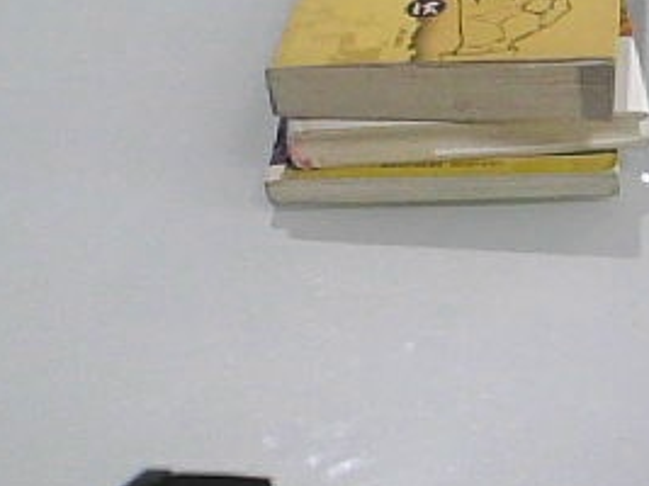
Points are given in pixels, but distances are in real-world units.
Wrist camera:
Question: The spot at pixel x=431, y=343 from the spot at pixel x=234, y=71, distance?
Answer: around 23.1 cm

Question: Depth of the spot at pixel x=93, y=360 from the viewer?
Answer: around 47.3 cm

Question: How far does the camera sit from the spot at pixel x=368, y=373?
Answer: around 44.7 cm

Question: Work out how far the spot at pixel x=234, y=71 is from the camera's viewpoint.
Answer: around 62.8 cm

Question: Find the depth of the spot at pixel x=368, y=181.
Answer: around 51.5 cm

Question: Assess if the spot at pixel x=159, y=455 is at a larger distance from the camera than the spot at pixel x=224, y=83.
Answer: no

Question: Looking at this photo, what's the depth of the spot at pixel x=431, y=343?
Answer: around 45.5 cm

